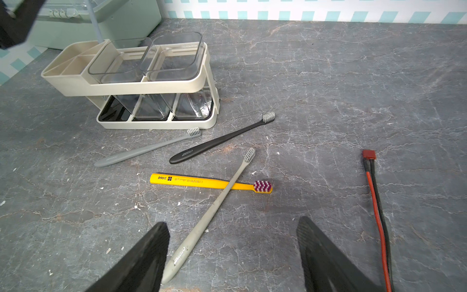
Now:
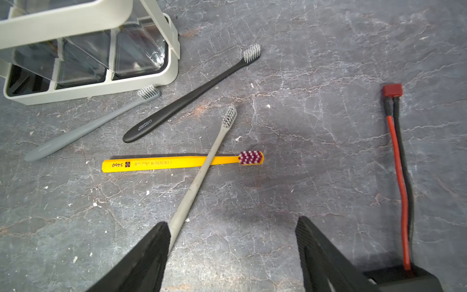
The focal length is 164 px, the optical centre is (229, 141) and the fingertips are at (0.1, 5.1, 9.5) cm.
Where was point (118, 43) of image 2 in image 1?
[180, 99]
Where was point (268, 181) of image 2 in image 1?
[274, 208]
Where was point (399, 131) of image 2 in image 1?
[376, 184]
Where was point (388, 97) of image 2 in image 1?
[366, 158]
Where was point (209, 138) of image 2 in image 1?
[232, 170]
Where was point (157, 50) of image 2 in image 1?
[206, 106]
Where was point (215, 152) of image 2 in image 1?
[235, 180]
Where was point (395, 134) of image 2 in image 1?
[372, 185]
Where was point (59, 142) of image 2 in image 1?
[122, 156]
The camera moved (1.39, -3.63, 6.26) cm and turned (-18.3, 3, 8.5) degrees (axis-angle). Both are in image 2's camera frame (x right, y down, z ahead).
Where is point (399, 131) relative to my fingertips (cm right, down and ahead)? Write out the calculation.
In image 1: (376, 184)
Lens distortion: small
Without the rotation = (376, 184) rotated by (18.3, -3, -8.5) degrees = (360, 110)
Shift in x = 360 - 399 = -39 px
Pixels from centre = 360 - 229 = 131 px
Depth = (focal length * move right - pixels from centre * move ahead) / shift = (164 * 1.39 - 131 * 6.26) / (-39) = (227.96 - 820.06) / (-39) = -592.1 / (-39) = 15.2 cm
Right of the camera: about 15.9 cm
Down from the camera: about -0.8 cm
From the fingertips = (right, down, depth) - fingertips = (15.9, -0.8, 15.2) - (0.1, 5.1, 9.5) = (15.8, -5.9, 5.7) cm
Would closing now pinch that exact spot? no
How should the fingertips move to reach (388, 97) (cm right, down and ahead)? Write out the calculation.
In image 1: (366, 158)
Lens distortion: small
Without the rotation = (366, 158) rotated by (18.3, -3, -8.5) degrees = (354, 86)
Shift in x = 354 - 388 = -34 px
Pixels from centre = 354 - 229 = 125 px
Depth = (focal length * move right - pixels from centre * move ahead) / shift = (164 * 1.39 - 125 * 6.26) / (-34) = (227.96 - 782.5) / (-34) = -554.54 / (-34) = 16.3 cm
Right of the camera: about 15.9 cm
Down from the camera: about -4.1 cm
From the fingertips = (right, down, depth) - fingertips = (15.9, -4.1, 16.3) - (0.1, 5.1, 9.5) = (15.8, -9.2, 6.8) cm
Would closing now pinch that exact spot? no
